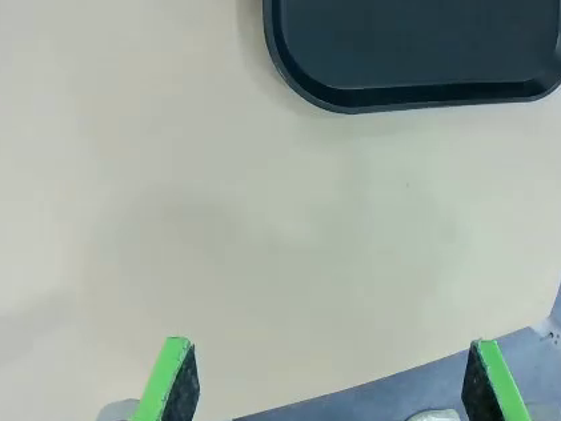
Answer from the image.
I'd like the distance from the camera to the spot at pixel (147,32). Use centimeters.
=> 25.7 cm
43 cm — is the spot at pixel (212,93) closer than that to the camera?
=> yep
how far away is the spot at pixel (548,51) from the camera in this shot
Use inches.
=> 13.3 in
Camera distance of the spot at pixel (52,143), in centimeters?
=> 26.3 cm
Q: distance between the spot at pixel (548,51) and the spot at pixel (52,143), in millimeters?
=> 374 mm
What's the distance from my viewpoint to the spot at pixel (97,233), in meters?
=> 0.292 m
